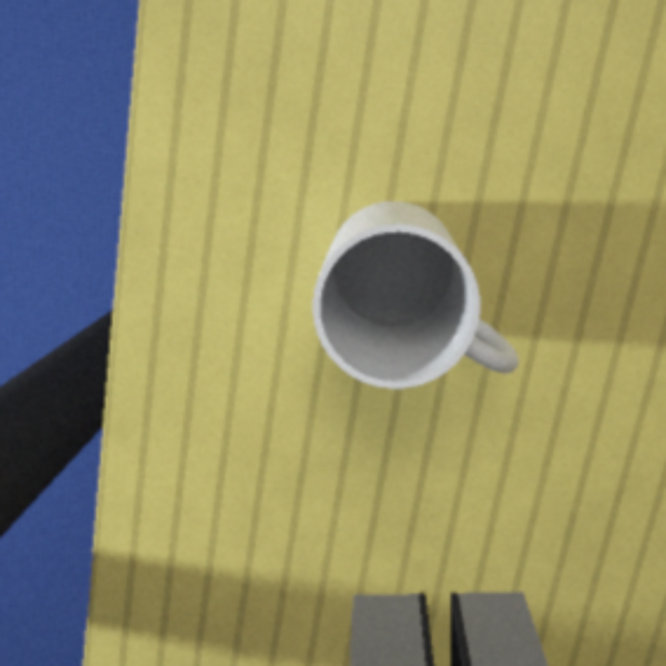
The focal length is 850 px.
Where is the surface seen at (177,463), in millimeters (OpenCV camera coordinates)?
(-95, 80, 519)

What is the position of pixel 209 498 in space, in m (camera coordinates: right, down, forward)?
(-0.076, 0.103, 0.524)

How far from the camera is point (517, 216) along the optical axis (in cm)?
47.3

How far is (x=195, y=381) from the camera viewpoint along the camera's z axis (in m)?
0.506

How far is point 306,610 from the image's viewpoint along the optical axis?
1.767 ft

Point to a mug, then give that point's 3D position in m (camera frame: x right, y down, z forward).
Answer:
[402, 301], at (0.039, -0.017, 0.484)

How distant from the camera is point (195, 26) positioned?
46.0 cm

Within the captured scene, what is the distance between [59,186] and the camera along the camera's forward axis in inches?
48.31

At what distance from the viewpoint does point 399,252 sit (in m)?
0.477

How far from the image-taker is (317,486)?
51.8 centimetres

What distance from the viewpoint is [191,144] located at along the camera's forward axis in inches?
18.67
